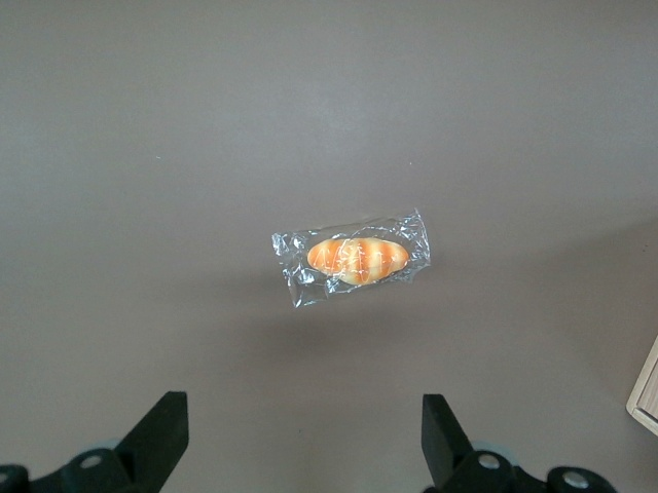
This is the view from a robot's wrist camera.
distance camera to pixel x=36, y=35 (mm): 483
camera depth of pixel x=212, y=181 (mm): 516
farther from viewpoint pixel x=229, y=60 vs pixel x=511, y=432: pixel x=511, y=432
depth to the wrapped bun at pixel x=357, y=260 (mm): 507
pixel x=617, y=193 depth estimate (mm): 535
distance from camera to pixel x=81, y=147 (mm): 506
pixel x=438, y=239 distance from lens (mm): 537
